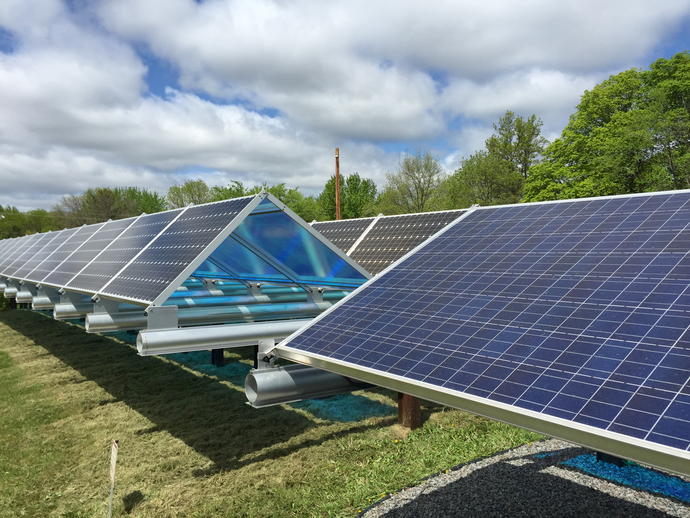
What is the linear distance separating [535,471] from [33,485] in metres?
9.56

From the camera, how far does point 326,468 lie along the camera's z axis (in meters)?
9.61

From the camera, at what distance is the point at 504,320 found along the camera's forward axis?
5.25 meters

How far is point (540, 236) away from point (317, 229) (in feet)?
61.2

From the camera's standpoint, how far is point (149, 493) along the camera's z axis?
8680 millimetres

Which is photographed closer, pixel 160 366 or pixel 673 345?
pixel 673 345

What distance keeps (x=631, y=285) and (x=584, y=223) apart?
2.30 m

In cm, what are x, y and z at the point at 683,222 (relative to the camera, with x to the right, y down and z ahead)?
(433, -46, 620)

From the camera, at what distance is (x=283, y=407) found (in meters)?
13.3

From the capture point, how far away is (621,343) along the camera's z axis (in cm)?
423

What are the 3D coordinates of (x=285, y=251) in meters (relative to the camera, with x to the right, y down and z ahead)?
(-1.50, -0.18, 12.10)

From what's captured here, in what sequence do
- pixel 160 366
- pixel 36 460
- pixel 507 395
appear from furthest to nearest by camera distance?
pixel 160 366, pixel 36 460, pixel 507 395

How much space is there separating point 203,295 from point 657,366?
12379mm

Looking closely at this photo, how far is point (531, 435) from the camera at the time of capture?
1123cm

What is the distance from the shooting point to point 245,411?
1288cm

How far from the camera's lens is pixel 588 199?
831 centimetres

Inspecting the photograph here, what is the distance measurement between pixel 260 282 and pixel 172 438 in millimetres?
6152

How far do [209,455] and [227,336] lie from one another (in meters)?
3.34

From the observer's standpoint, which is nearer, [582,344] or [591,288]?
[582,344]

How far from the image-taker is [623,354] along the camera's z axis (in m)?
4.08

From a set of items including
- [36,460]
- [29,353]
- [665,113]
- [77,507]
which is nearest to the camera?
[77,507]

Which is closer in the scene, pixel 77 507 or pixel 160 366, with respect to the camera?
pixel 77 507

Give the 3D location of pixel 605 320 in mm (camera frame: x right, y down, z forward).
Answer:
(2511, 588, 4672)
